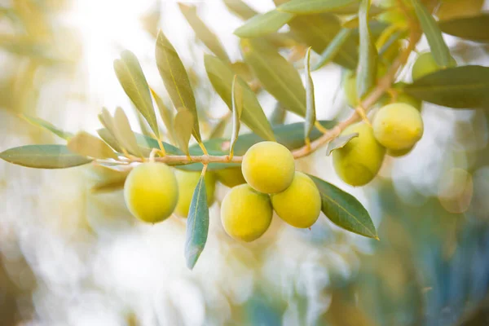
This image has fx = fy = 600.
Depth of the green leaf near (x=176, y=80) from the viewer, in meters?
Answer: It's roughly 0.220 m from the lens.
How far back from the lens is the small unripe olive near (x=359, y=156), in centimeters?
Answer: I'd say 24.0 cm.
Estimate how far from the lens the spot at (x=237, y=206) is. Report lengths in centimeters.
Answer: Around 22.6 cm.
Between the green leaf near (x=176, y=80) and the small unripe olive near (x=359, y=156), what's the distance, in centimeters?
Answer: Estimated: 7.9 cm.
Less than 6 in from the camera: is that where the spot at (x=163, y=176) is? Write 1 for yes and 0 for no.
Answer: 0
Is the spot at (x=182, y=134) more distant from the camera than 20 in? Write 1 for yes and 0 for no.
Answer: 0
